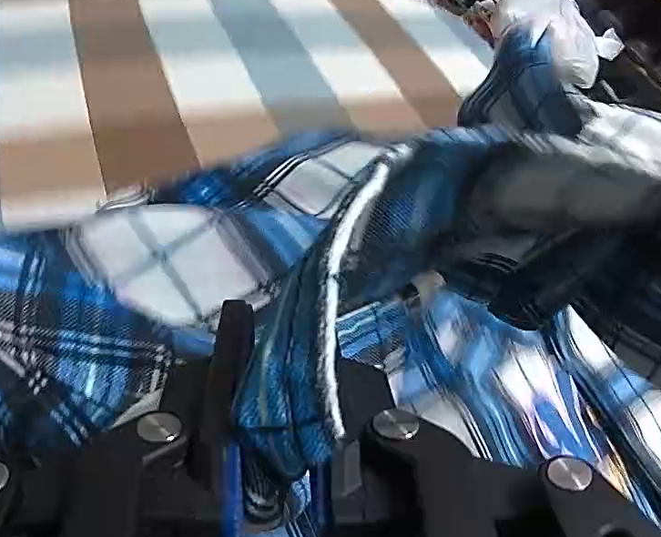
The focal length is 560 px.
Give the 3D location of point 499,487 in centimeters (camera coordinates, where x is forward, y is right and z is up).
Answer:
(7.4, 2.5, -3.2)

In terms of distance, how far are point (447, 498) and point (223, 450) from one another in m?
0.03

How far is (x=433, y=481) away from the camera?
72mm

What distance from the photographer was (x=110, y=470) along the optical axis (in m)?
0.07

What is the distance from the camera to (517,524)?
2.79 inches

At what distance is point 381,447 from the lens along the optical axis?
0.258 feet

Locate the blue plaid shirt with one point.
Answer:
[55, 286]

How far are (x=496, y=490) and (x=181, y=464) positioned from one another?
1.78 inches

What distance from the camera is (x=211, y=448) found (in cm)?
7.8

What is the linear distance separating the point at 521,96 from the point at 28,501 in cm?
16.4

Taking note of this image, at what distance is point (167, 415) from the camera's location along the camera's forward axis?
80 millimetres

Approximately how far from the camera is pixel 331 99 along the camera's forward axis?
0.37 m

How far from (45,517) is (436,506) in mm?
51

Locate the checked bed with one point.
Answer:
[109, 76]

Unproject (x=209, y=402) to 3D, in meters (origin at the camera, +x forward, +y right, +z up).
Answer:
(0.086, -0.019, -0.022)

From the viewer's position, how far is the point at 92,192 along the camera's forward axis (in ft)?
0.89
